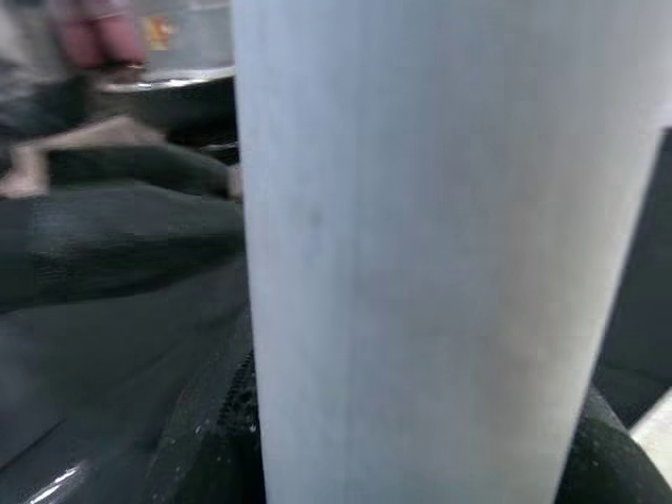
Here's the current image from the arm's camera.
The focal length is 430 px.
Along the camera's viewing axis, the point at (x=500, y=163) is 2 in out.
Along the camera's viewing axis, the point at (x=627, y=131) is 2 in out.
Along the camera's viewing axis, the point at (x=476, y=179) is 2 in out.
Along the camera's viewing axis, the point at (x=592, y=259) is 2 in out.
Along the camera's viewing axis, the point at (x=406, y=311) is 2 in out.
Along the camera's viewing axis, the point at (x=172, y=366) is 9 in out.
